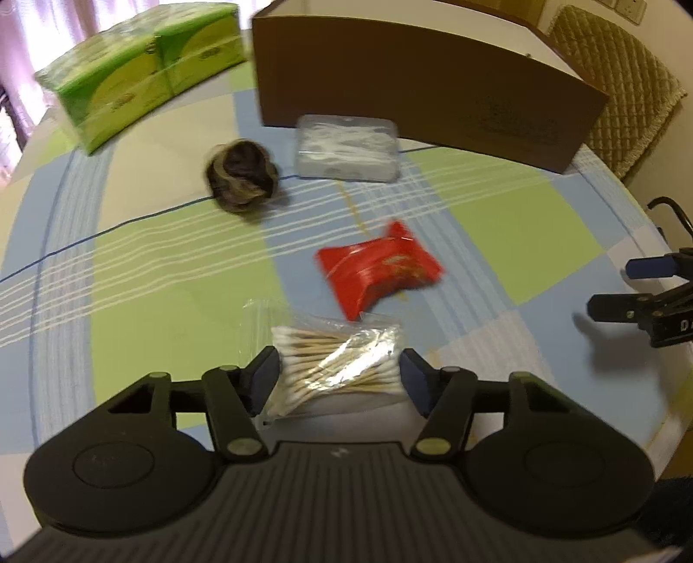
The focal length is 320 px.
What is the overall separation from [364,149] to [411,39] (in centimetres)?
10.3

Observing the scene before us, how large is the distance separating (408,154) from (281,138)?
0.120 meters

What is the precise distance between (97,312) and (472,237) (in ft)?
0.948

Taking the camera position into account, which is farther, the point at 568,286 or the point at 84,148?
the point at 84,148

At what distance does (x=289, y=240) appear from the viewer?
0.226m

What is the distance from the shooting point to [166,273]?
205mm

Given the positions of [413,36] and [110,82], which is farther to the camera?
[110,82]

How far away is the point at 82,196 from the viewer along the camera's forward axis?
0.788 feet

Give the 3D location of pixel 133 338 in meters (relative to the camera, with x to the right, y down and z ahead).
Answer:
(-0.137, 0.041, 0.179)

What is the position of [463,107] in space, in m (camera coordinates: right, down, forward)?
(0.112, -0.153, 0.249)

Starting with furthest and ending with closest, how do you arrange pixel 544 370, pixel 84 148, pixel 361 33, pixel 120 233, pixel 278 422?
pixel 84 148 → pixel 120 233 → pixel 361 33 → pixel 544 370 → pixel 278 422

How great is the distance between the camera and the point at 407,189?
258mm

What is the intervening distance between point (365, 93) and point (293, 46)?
0.076 meters

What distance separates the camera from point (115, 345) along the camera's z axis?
175 mm

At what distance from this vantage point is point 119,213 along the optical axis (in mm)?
231

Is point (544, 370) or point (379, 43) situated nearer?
point (544, 370)

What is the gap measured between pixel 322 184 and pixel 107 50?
33.0 centimetres

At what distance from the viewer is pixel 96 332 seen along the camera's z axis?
0.584 feet

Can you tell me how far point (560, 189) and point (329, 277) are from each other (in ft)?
0.894

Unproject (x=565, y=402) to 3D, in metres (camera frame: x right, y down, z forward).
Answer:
(0.063, 0.036, 0.069)

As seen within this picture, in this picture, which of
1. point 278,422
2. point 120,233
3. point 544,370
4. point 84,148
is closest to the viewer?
point 278,422

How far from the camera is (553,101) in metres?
0.217

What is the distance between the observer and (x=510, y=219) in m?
0.248
